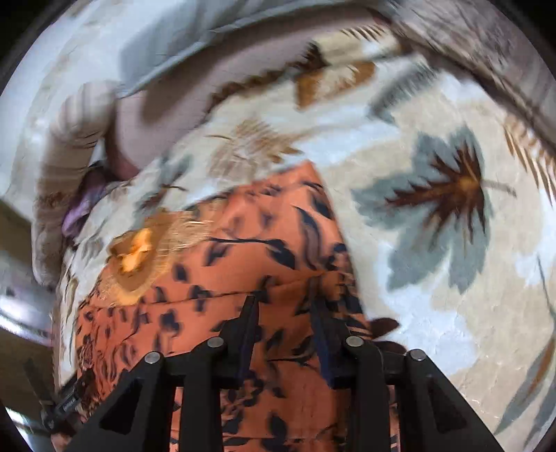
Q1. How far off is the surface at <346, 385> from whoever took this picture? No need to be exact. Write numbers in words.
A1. Six centimetres.

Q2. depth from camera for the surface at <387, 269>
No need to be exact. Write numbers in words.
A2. Fourteen centimetres.

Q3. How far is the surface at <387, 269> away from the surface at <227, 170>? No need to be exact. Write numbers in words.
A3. Twenty-two centimetres.

